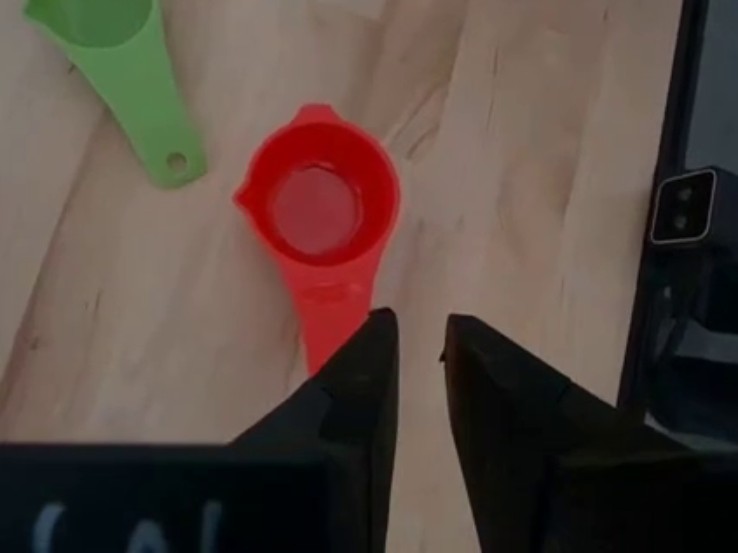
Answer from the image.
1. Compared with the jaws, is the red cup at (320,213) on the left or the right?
Hmm, left.
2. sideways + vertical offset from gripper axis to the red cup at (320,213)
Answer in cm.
Shift 4.3 centimetres to the left and 3.6 centimetres down.
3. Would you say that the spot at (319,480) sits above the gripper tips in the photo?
No.
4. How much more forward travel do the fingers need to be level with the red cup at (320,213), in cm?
20.6 centimetres.
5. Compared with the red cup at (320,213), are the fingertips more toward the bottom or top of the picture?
The fingertips are closer to the bottom edge than the red cup at (320,213).
